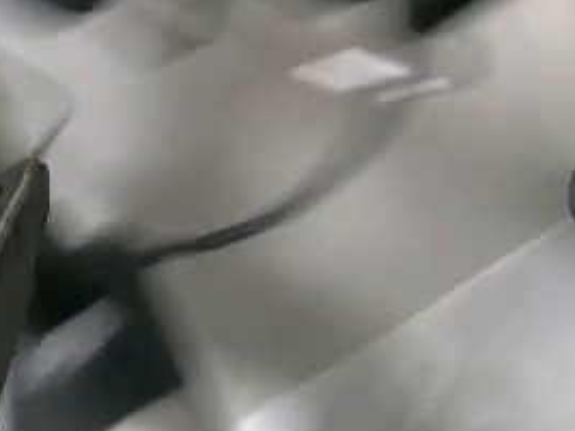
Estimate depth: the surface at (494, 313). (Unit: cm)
Roughly 100.9cm from the viewpoint.
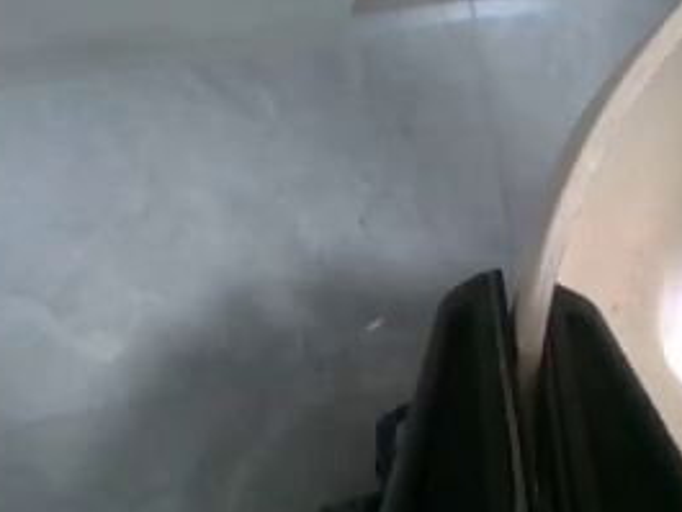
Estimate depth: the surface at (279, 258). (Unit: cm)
Roughly 68.4cm from the viewpoint.
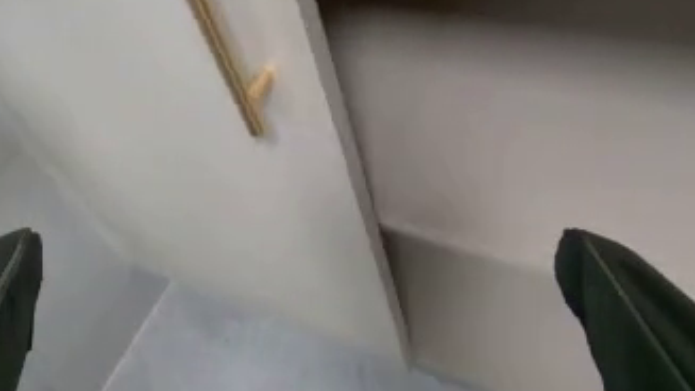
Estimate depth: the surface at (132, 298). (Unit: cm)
Roughly 95.1cm from the viewpoint.
